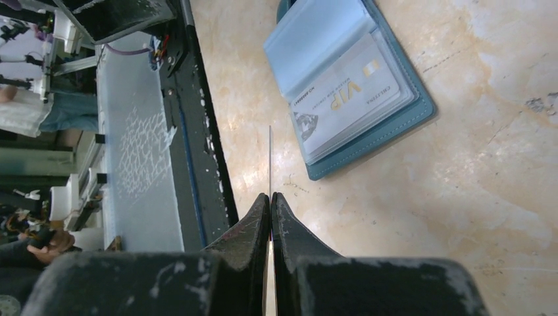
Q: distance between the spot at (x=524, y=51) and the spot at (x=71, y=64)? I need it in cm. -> 341.4 cm
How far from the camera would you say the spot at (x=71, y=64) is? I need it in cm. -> 268.5 cm
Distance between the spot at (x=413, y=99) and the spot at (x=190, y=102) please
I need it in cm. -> 33.1 cm
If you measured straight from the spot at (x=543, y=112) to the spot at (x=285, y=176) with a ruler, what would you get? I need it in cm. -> 18.3 cm
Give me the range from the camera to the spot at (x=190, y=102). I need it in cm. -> 42.1 cm
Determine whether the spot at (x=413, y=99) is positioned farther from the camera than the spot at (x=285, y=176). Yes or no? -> No
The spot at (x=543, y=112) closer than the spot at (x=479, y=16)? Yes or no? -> Yes
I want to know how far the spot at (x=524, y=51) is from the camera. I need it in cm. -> 14.3 cm
